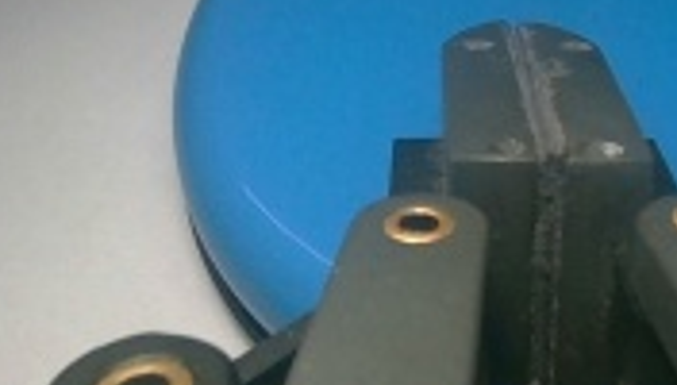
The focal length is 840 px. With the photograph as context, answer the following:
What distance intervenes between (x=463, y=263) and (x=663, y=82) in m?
0.07

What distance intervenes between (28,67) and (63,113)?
0.02 metres

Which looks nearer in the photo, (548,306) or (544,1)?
(548,306)

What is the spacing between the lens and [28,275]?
6.43 inches

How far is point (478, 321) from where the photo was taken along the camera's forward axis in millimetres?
63

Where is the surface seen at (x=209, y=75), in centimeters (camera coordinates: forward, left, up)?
(14.4, 2.1, 2.0)

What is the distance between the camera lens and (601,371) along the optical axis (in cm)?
8.3

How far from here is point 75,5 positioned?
0.20 m

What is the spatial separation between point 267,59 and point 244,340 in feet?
0.15

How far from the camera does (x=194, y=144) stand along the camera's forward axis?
140 millimetres

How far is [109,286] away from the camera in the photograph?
0.519 feet

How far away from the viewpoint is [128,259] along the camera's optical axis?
0.525ft

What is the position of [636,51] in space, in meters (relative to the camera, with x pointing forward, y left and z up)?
(0.126, -0.047, 0.022)

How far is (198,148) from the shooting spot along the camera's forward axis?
0.455 ft

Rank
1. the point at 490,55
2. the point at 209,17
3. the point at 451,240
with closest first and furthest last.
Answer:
1. the point at 451,240
2. the point at 490,55
3. the point at 209,17

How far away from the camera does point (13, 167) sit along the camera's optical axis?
0.18 m

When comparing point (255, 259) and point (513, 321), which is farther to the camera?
point (255, 259)

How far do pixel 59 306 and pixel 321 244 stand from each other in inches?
2.47

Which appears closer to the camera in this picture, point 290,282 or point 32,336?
point 290,282

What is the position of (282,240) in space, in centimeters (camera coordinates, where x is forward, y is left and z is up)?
(12.5, 0.8, -0.7)

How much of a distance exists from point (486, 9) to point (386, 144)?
3.0cm

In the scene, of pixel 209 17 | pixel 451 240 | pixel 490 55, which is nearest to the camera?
pixel 451 240
